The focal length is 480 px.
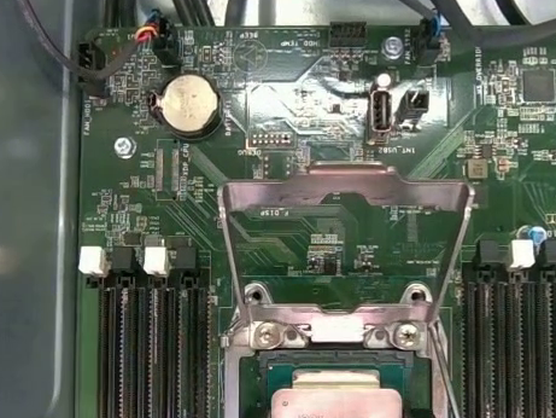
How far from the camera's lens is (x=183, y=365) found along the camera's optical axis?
16.2 cm

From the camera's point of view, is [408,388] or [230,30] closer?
[408,388]

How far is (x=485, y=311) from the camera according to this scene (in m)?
0.16

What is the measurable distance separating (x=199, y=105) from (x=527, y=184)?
11.7 cm

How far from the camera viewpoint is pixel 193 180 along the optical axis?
0.562ft

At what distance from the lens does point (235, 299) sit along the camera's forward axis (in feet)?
0.54

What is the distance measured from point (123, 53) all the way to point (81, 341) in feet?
0.32

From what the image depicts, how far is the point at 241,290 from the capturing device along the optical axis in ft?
0.53

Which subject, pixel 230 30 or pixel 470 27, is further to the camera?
pixel 230 30

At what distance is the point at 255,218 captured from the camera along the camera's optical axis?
16.8 centimetres

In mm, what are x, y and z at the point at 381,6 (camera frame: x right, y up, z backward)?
(40, 78, -187)

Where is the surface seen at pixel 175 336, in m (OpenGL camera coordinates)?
(-0.035, -0.043, -0.162)

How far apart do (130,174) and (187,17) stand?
0.07 meters

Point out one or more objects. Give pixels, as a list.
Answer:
- cpu cover (347,191)

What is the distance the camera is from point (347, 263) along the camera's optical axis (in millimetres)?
164

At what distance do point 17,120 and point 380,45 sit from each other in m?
0.12

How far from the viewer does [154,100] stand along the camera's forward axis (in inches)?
6.67
